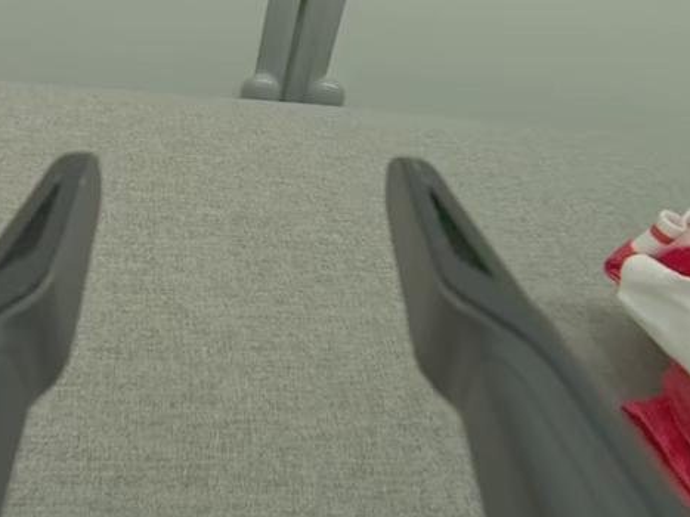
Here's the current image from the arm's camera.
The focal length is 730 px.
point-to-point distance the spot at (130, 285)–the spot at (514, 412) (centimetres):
21.0
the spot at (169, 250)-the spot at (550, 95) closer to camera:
spot at (169, 250)
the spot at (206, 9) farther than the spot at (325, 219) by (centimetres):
33.2
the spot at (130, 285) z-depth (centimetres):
26.2
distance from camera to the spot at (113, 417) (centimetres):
22.1
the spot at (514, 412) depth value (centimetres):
7.5
